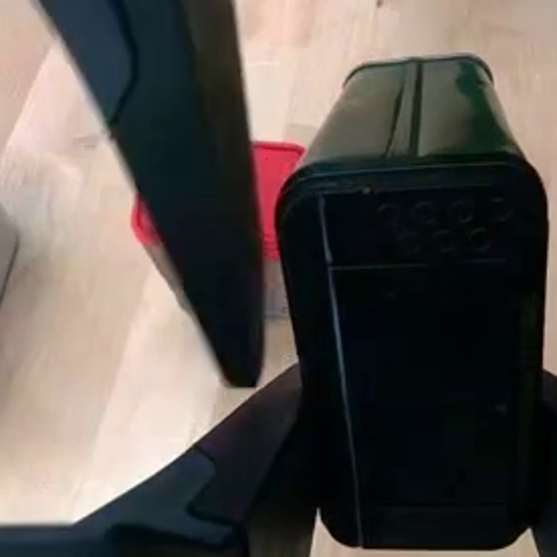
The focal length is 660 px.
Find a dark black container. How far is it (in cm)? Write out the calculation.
Pixel: (414, 198)
Opposite edges: (289, 302), (543, 302)
Size in pixels = 543 - 289 = 254 px
Physical size ≈ 3.0 cm
Distance = focal length · physical size / size in pixels = 660 · 3.0 / 254 = 7.8 cm
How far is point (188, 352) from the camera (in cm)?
30.1
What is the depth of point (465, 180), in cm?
7.0
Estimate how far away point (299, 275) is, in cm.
7.6
